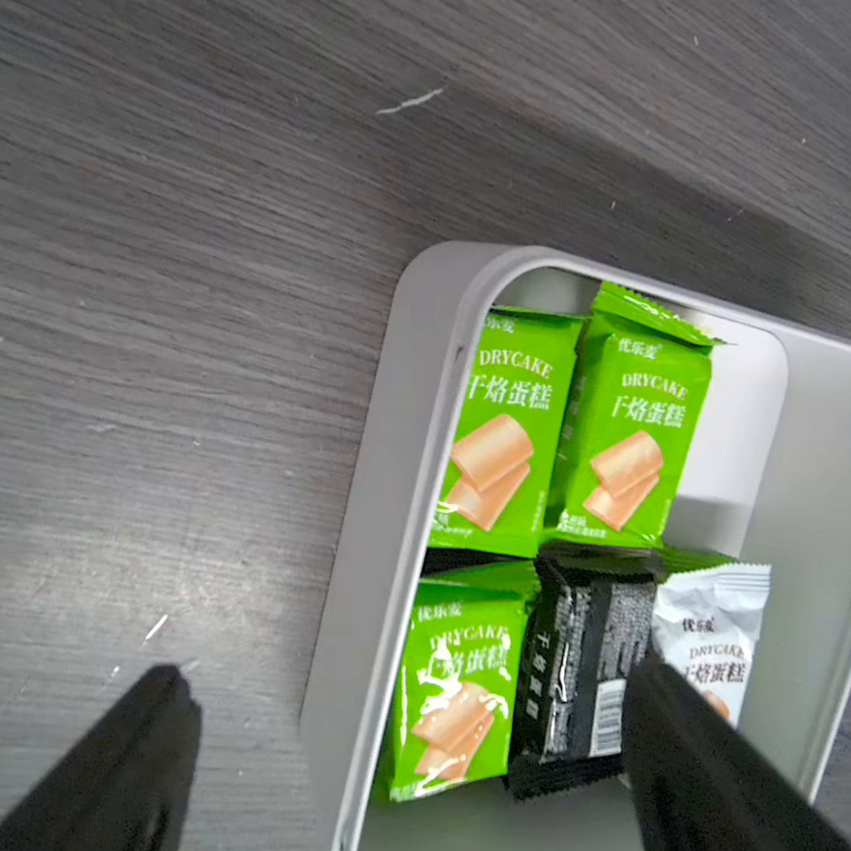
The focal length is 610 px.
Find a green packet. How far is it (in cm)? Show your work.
Pixel: (523, 363)
Opposite edges: (483, 551), (528, 310)
Size in pixels = sqrt((528 - 483)**2 + (551 - 310)**2) = 245 px
Real size ~ 6.9 cm
Depth = focal length * real size / size in pixels = 610 * 6.9 / 245 = 17.2 cm
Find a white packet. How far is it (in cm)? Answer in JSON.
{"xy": [711, 601], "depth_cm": 22.8}
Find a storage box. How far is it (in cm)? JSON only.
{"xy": [814, 424], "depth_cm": 24.6}
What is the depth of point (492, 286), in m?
0.145
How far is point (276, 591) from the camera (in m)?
0.203
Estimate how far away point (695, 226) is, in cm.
23.3
